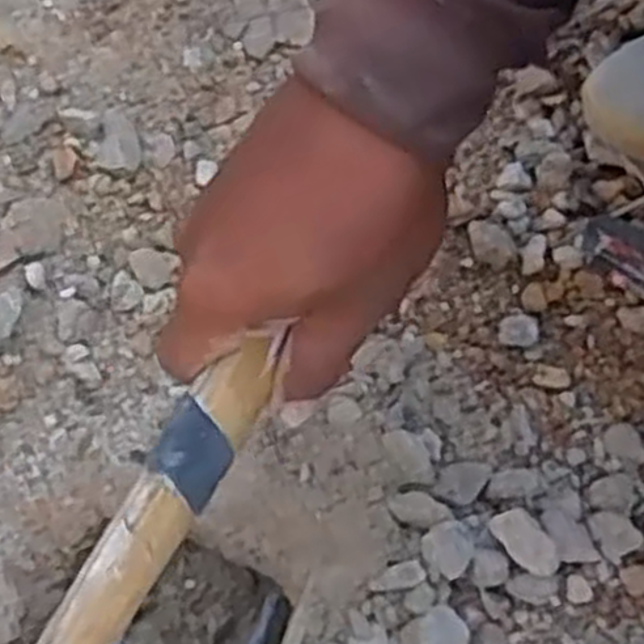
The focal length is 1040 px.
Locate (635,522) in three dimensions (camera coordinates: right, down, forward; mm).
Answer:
(160, 103, 541)

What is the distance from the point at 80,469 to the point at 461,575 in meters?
0.201

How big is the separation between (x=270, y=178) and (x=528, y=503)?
28.7 cm

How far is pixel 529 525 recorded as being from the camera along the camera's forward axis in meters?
0.526

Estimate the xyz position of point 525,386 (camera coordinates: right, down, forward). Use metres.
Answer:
(0.111, 0.035, 0.574)

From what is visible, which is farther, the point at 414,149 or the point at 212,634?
the point at 212,634

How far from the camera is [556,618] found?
0.527 metres

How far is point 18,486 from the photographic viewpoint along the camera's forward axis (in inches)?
20.75

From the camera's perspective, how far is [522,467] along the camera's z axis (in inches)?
21.73

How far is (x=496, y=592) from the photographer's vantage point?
0.526 metres

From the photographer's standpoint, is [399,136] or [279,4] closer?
[399,136]

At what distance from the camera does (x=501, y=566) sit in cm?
52.7

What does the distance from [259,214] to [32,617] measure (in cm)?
29.7

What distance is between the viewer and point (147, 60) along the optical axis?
61.7cm

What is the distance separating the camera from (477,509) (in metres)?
0.539

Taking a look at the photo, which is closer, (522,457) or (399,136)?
(399,136)

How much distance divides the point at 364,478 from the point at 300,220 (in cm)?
24.8

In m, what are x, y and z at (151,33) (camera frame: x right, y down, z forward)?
(-0.104, -0.175, 0.622)

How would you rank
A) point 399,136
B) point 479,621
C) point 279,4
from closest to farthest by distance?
point 399,136 → point 479,621 → point 279,4

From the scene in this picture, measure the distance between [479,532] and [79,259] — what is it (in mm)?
261

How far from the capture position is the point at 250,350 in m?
0.350

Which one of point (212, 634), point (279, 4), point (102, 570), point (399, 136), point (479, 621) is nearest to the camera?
point (399, 136)

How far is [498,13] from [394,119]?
0.042 meters
